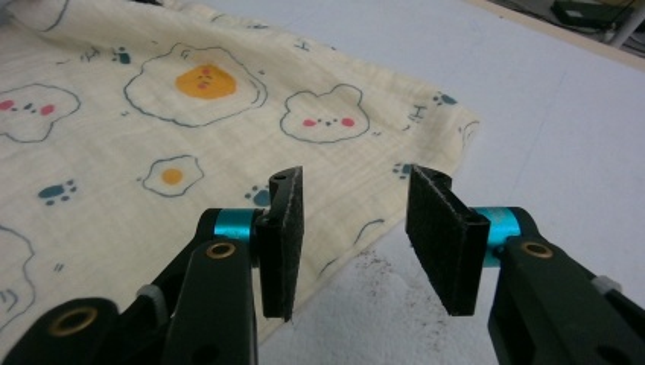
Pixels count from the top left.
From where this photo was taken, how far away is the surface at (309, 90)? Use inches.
8.9
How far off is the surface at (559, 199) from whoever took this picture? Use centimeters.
18.6
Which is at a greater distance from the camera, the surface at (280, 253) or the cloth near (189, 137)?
cloth near (189, 137)
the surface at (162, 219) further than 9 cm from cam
Yes.
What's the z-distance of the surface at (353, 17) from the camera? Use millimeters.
288
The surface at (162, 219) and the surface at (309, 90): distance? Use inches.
4.9
